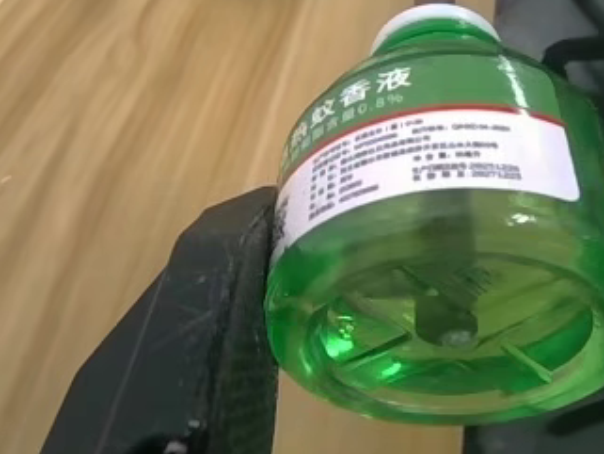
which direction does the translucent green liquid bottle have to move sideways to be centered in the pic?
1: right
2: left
2

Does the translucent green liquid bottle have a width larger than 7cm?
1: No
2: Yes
1

